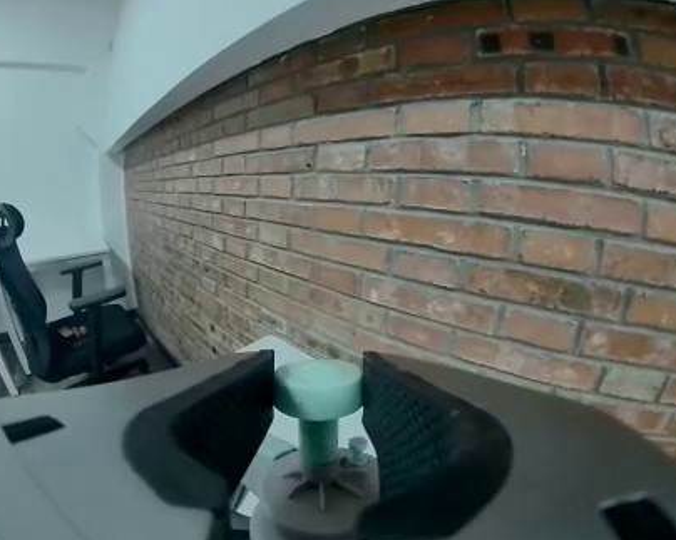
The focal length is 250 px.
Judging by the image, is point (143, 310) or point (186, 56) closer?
point (186, 56)

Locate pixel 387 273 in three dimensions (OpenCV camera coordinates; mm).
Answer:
(87, 7, 446)

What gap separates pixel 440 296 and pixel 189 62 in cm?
76.8

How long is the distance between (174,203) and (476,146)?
110.0 centimetres

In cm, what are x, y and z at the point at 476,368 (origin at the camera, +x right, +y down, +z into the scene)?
(22.9, 16.8, 39.1)

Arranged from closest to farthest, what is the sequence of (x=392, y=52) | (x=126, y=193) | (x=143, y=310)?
(x=392, y=52) < (x=126, y=193) < (x=143, y=310)

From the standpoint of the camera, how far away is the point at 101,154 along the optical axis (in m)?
1.358

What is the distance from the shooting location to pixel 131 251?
164.6 cm

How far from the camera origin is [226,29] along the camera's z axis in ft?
1.121

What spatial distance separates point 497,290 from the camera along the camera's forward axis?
34.8 centimetres

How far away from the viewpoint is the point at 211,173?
0.713 m

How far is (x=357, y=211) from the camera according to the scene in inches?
17.80

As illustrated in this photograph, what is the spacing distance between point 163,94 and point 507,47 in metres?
0.874

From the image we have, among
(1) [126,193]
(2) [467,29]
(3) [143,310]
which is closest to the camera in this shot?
(2) [467,29]

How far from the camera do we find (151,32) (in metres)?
0.575

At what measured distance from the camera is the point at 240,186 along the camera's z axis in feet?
2.092

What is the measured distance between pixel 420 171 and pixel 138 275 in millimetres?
2079

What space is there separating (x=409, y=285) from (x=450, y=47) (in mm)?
392

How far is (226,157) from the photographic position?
0.647 meters

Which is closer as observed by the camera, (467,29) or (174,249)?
(467,29)

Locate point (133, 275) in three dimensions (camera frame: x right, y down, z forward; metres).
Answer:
(-1.709, 0.092, 1.756)

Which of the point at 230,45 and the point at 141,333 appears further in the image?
the point at 141,333

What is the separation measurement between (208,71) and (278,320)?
0.657 meters
